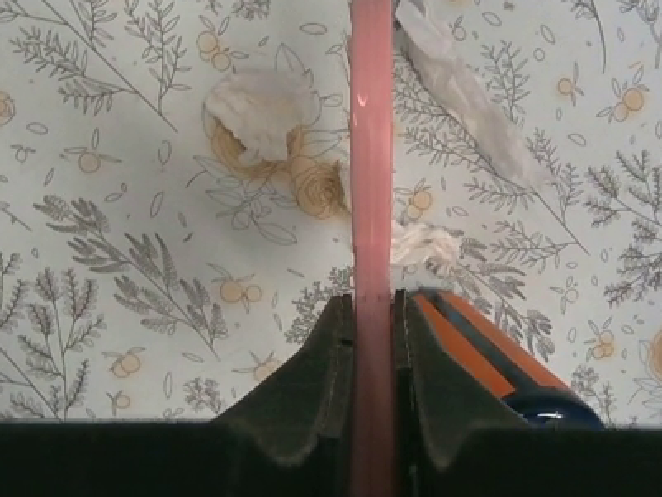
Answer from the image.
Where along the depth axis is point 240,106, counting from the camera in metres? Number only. 0.288
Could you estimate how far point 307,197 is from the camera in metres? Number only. 0.323
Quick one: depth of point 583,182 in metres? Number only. 0.345
